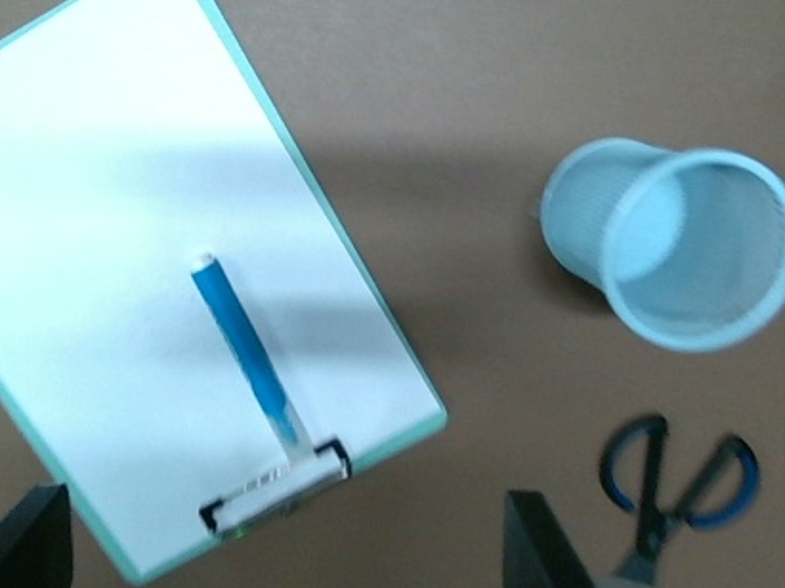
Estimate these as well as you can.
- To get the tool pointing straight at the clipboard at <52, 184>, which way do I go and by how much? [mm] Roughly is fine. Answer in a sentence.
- Jog 145 mm to the left and 62 mm up.
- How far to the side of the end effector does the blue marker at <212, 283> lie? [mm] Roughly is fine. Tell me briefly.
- About 57 mm to the left, I think.
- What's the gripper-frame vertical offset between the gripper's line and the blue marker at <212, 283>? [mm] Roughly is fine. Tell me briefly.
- Roughly 8 mm up.
